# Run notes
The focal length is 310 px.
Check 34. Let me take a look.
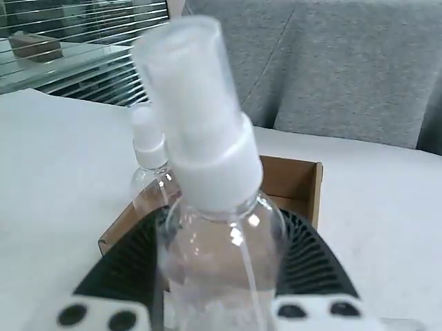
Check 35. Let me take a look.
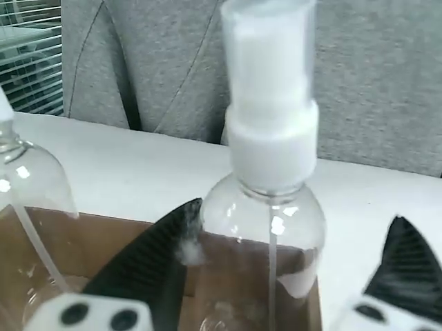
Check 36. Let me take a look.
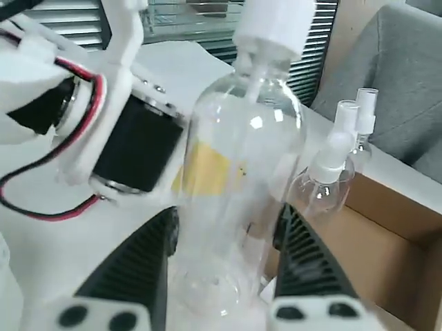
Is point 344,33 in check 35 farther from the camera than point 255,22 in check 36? yes
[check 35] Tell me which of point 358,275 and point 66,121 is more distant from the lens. point 66,121
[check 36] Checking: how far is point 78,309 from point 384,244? 39.7 cm
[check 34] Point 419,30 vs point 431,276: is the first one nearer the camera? no
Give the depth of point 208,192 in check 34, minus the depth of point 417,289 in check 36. -26.2 cm
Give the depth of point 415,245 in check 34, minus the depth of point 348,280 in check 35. 9.9 cm
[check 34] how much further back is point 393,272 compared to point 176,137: 20.2 cm
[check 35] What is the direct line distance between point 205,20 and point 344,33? 12.0 cm
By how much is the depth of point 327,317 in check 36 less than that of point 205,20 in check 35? 20.7 cm
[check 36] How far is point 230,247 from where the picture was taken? 12.4 cm
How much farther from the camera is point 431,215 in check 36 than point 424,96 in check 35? 11.0 cm
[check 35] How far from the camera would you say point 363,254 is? 22.3 cm
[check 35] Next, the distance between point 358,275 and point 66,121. 36.7 cm
